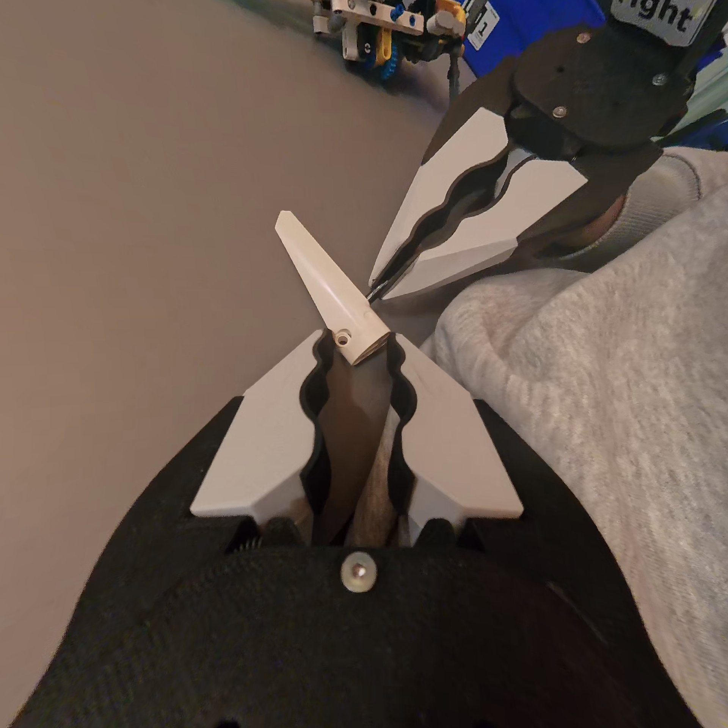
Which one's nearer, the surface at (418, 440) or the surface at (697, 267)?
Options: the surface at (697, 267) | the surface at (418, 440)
the surface at (418, 440)

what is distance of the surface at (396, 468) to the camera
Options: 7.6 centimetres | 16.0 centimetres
7.6 centimetres

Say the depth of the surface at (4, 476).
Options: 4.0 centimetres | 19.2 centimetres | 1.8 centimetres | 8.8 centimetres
8.8 centimetres

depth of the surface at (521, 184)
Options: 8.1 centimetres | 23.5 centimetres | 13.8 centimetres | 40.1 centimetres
13.8 centimetres

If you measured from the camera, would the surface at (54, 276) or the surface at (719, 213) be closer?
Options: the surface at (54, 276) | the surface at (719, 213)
the surface at (54, 276)

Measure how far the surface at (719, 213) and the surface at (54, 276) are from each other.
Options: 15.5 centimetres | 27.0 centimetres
27.0 centimetres

